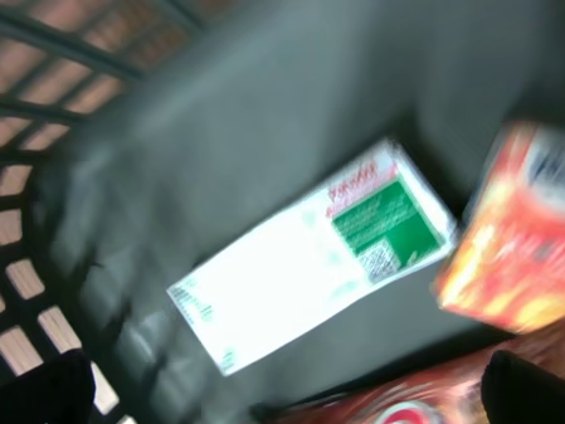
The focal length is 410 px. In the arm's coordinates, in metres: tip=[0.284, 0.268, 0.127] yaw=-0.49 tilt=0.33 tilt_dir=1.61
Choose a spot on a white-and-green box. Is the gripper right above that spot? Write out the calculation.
White-and-green box: at (313, 253)
Where the gripper would land: (314, 273)
Error right in the image ≈ -0.001 m
Error up in the image ≈ 0.008 m
Image right, in the arm's axes = (cos(yaw), sin(yaw)) = (cos(-0.49), sin(-0.49)) = (0.882, -0.471)
Image up, in the arm's axes = (-sin(yaw), cos(yaw)) = (0.471, 0.882)
Move = error right × image right + error up × image up = -0.001 × (0.882, -0.471) + 0.008 × (0.471, 0.882) = (0.003, 0.008) m
Goal = tip + move = (0.284, 0.268) + (0.003, 0.008) = (0.287, 0.276) m
Length of the move = √(0.003² + 0.008²) = 0.009 m
Lined up (within 0.02 m)? 0.009 < 0.02, so yes
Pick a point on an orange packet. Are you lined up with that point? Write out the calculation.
Orange packet: at (546, 219)
Where the gripper would land: (314, 273)
Error right in the image ≈ 0.085 m
Error up in the image ≈ 0.027 m
Image right, in the arm's axes = (cos(yaw), sin(yaw)) = (cos(-0.49), sin(-0.49)) = (0.882, -0.471)
Image up, in the arm's axes = (-sin(yaw), cos(yaw)) = (0.471, 0.882)
Move = error right × image right + error up × image up = 0.085 × (0.882, -0.471) + 0.027 × (0.471, 0.882) = (0.088, -0.016) m
Goal = tip + move = (0.284, 0.268) + (0.088, -0.016) = (0.372, 0.252) m
Length of the move = √(0.088² + (-0.016)²) = 0.089 m
Lined up (within 0.02 m)? 0.089 ≥ 0.02, so no
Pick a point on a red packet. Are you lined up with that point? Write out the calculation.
Red packet: at (420, 409)
Where the gripper would land: (314, 273)
Error right in the image ≈ 0.046 m
Error up in the image ≈ -0.057 m
Image right, in the arm's axes = (cos(yaw), sin(yaw)) = (cos(-0.49), sin(-0.49)) = (0.882, -0.471)
Image up, in the arm's axes = (-sin(yaw), cos(yaw)) = (0.471, 0.882)
Move = error right × image right + error up × image up = 0.046 × (0.882, -0.471) + (-0.057) × (0.471, 0.882) = (0.014, -0.072) m
Goal = tip + move = (0.284, 0.268) + (0.014, -0.072) = (0.298, 0.196) m
Length of the move = √(0.014² + (-0.072)²) = 0.073 m
Lined up (within 0.02 m)? 0.073 ≥ 0.02, so no
